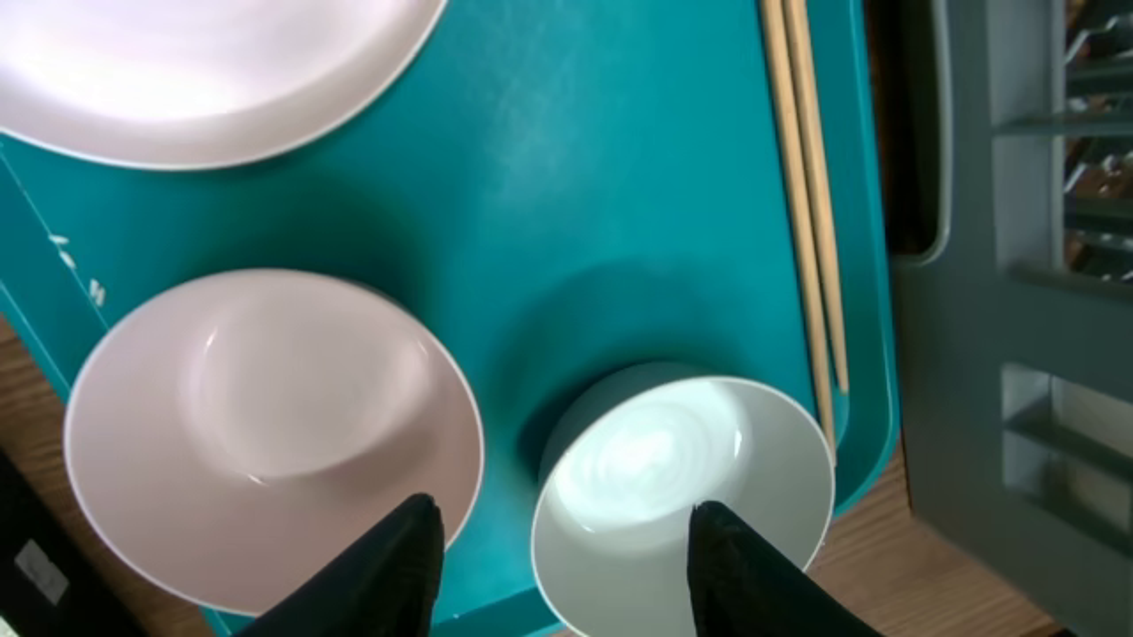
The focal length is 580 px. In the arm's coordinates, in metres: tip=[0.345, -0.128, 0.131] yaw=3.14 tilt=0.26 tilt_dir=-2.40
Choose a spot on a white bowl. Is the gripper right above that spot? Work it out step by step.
White bowl: pixel (710, 439)
Where the gripper would land: (499, 310)
Offset right in the image ≈ 0.093 m
Offset up in the image ≈ -0.064 m
Image right, in the arm's axes = (cos(yaw), sin(yaw)) = (cos(3.14), sin(3.14)) = (-1.000, 0.002)
Image up, in the arm's axes = (-sin(yaw), cos(yaw)) = (-0.002, -1.000)
Move = offset right × image right + offset up × image up = 0.093 × (-1.000, 0.002) + (-0.064) × (-0.002, -1.000) = (-0.093, 0.064) m
Target = tip + move = (0.345, -0.128) + (-0.093, 0.064) = (0.252, -0.064) m
Distance to move = √((-0.093)² + 0.064²) = 0.113 m
Lined up (within 0.02 m)? 0.113 ≥ 0.02, so no
